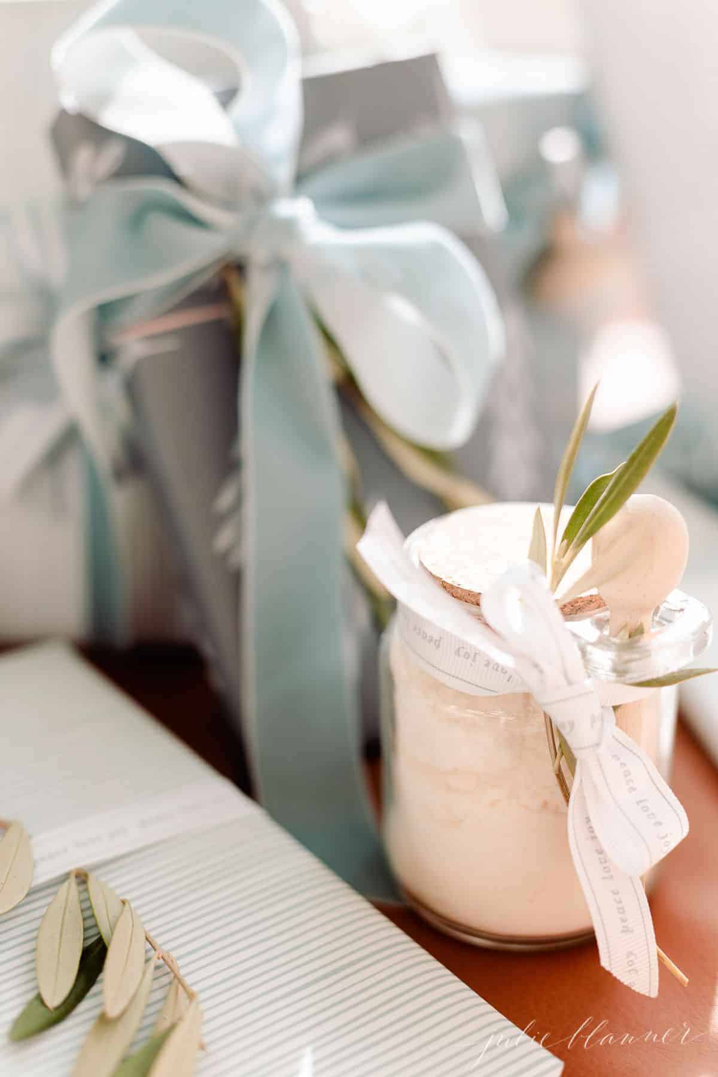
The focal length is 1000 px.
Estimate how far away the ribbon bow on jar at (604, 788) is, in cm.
29.7
